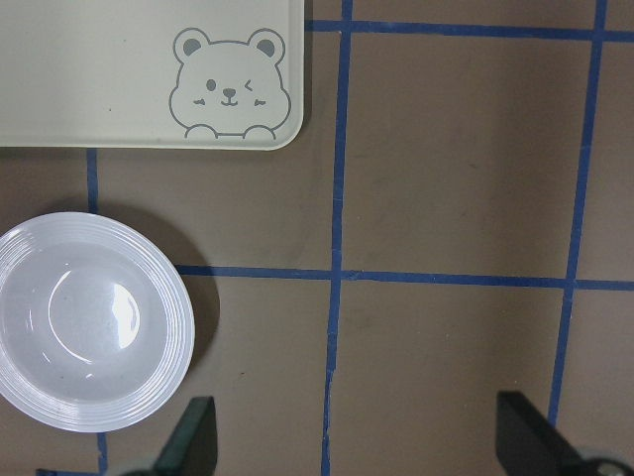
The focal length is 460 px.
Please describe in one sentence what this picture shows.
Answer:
The picture shows a brown surface divided by blue lines into a grid, with a round white dish and part of a white tray bearing a bear drawing on the left, and dark gripper parts at the lower edge.
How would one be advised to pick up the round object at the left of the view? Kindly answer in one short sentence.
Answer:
It should be grasped gently by its rim and kept level while being lifted.
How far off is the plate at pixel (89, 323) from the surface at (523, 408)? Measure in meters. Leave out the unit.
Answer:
0.457
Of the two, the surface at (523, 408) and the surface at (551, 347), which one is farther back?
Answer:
surface at (551, 347)
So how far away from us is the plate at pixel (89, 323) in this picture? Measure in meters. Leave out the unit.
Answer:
0.474
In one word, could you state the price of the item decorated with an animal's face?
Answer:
Unknown.
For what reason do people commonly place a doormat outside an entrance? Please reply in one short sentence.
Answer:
It allows visitors to wipe dirt from their shoes before entering.
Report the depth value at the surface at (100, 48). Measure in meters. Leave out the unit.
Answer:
0.432
